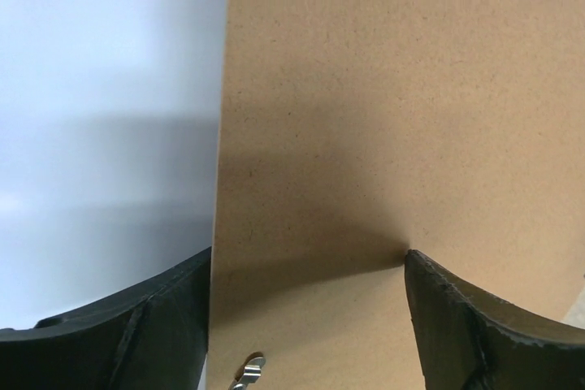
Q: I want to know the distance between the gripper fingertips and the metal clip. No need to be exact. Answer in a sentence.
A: Measured at the fingertips, my distance to the metal clip is 6 cm.
